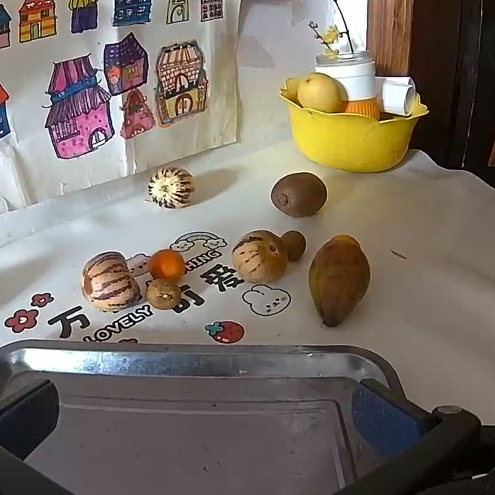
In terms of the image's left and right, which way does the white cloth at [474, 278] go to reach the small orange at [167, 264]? left
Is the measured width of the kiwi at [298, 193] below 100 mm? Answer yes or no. yes
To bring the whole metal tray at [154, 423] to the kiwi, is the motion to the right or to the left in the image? right
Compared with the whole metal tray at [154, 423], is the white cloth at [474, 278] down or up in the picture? up
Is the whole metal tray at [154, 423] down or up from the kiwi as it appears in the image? down
